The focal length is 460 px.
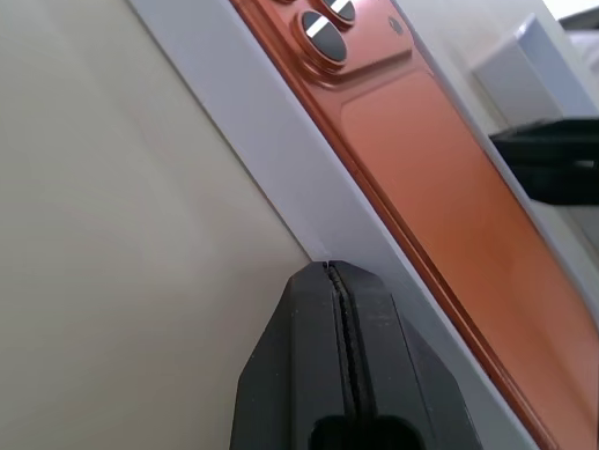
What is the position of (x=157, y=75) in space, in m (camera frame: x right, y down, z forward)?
(-0.032, -0.034, 0.103)

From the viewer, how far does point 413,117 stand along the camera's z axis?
124 mm

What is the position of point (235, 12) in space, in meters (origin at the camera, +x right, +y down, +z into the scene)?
(-0.013, -0.043, 0.093)

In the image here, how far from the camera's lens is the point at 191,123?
10.4 centimetres

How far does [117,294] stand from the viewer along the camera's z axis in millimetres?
79

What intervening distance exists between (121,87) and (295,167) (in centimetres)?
4.1

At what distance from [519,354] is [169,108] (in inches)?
3.80

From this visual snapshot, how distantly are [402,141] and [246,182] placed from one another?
3.9 centimetres

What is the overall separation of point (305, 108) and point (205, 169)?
0.026 meters

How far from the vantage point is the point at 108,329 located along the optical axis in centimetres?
7.6

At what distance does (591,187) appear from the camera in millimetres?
170

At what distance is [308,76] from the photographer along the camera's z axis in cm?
9.7

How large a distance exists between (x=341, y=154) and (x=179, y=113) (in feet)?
0.126

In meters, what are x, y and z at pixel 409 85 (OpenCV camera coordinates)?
(0.032, -0.040, 0.133)

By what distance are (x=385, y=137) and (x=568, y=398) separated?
0.077m

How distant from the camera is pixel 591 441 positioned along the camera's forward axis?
108 mm

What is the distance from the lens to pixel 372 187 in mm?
94

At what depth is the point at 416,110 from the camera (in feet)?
0.422
